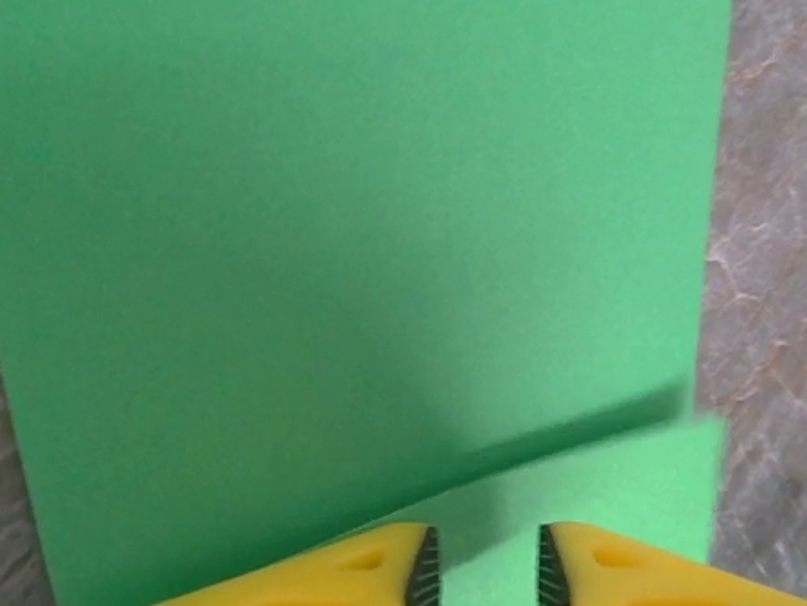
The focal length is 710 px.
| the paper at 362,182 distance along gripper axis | 1.3 cm |
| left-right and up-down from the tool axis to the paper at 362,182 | 1.5 cm to the left, 4.7 cm up |
